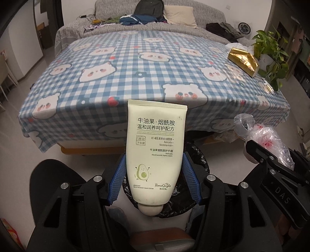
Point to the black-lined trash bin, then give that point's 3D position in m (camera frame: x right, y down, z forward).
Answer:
[200, 157], at (0.161, 0.104, 0.377)

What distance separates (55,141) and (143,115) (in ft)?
1.28

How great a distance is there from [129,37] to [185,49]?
0.27 metres

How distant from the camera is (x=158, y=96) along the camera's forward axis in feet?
0.75

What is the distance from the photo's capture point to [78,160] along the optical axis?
1.900 feet

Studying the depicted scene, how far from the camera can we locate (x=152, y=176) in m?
0.10

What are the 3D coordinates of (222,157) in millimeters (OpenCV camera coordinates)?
(441, 192, 657)

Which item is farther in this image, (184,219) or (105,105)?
(184,219)

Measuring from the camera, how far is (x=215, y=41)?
59.4 centimetres

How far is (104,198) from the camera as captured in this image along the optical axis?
0.06 metres

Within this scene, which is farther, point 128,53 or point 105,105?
point 128,53

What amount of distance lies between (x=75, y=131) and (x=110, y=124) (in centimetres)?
11.3

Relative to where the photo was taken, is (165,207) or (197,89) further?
(165,207)

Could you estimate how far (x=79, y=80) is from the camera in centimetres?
24.8

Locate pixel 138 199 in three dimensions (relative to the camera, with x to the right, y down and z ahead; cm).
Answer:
(-1.6, 7.0, 10.0)

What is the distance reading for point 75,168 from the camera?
0.55 meters

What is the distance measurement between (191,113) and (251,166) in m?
0.78

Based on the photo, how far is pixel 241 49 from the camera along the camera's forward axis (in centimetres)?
35.6
